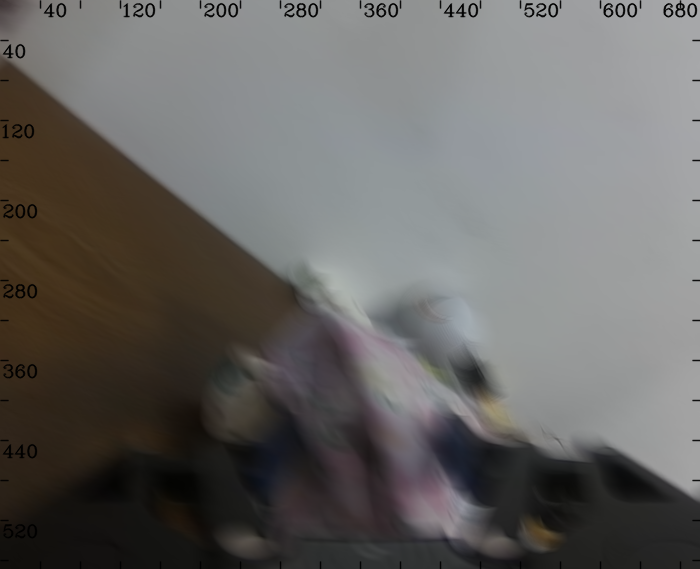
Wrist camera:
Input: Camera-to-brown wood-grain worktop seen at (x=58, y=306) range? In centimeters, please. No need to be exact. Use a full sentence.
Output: Seen from the camera, the brown wood-grain worktop seen at (x=58, y=306) lies at a depth of 15cm.
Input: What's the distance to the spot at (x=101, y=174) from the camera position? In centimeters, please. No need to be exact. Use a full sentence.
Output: The camera sees the spot at (x=101, y=174) at a depth of 22cm.
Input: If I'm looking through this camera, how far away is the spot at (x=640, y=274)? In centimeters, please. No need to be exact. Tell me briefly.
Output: The spot at (x=640, y=274) lies at roughly 52cm from the camera.
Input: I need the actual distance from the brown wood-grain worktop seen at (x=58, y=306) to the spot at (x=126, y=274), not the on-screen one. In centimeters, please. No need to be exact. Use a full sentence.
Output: The distance of the brown wood-grain worktop seen at (x=58, y=306) from the spot at (x=126, y=274) is about 5cm.
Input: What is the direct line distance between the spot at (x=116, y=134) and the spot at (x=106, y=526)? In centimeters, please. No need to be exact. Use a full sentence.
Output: The spot at (x=106, y=526) lies at a distance from the spot at (x=116, y=134) of about 28cm.
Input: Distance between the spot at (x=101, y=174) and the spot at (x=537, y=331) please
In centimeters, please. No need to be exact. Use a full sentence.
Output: The Euclidean distance from the spot at (x=101, y=174) to the spot at (x=537, y=331) measures 55cm.
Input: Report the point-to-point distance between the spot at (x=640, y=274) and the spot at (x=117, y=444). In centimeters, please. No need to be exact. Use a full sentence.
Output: The real-world distance between the spot at (x=640, y=274) and the spot at (x=117, y=444) is approximately 65cm.
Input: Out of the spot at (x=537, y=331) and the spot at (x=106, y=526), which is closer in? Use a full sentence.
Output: Between the spot at (x=537, y=331) and the spot at (x=106, y=526), the one more in the foreground is the spot at (x=106, y=526).
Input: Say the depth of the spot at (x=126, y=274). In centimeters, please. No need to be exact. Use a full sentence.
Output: The distance from the camera to the spot at (x=126, y=274) is 20cm.
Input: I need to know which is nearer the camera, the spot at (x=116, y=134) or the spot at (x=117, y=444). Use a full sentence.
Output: Between the spot at (x=116, y=134) and the spot at (x=117, y=444), the lens is nearest to the spot at (x=117, y=444).
